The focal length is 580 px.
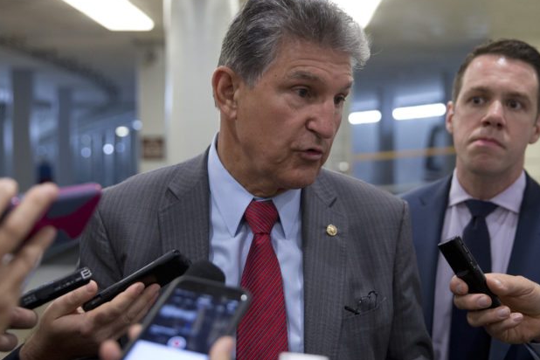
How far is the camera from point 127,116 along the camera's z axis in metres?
19.5

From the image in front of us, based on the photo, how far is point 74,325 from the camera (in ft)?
4.28

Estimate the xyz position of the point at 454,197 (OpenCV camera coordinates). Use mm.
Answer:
(738, 68, 2300)

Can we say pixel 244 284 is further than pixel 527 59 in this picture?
No

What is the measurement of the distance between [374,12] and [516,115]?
614 centimetres

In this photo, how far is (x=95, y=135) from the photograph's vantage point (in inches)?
921

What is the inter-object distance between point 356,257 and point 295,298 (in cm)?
24

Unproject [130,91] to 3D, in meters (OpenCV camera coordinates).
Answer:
(-4.25, -2.70, 17.78)

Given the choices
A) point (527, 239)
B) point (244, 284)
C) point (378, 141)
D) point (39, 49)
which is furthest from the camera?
point (378, 141)

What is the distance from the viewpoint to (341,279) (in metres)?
1.66

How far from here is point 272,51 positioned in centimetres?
163

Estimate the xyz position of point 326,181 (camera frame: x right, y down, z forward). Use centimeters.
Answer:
(19, 0, 193)

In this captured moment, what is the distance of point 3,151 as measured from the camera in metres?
19.3

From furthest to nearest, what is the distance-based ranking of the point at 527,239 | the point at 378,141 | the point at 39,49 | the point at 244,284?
the point at 378,141 → the point at 39,49 → the point at 527,239 → the point at 244,284

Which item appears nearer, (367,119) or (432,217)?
(432,217)

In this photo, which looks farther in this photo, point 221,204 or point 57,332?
point 221,204

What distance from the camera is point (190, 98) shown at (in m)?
5.54

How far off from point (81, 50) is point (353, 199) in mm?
10737

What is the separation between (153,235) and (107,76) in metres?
14.1

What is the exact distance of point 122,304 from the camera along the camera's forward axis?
4.19 ft

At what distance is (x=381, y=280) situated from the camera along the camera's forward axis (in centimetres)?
173

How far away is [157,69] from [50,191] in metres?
10.2

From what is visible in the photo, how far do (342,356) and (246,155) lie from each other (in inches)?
25.3
